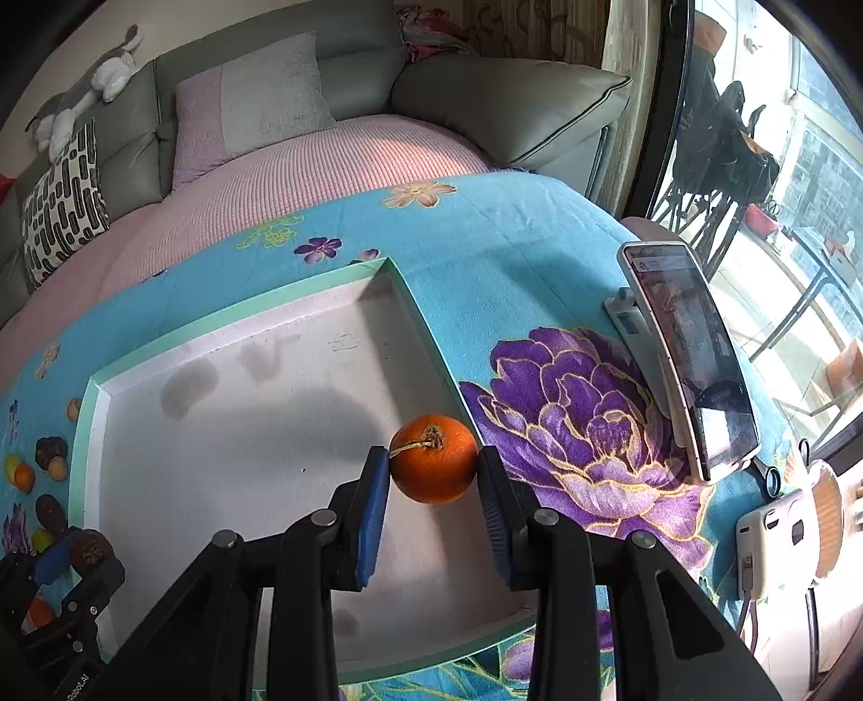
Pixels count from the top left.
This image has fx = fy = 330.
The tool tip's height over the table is 3 cm.
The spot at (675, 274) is 5 cm above the table.
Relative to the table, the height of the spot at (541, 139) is 3 cm.
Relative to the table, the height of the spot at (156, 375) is 0 cm.
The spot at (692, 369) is 3 cm above the table.
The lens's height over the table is 16 cm.
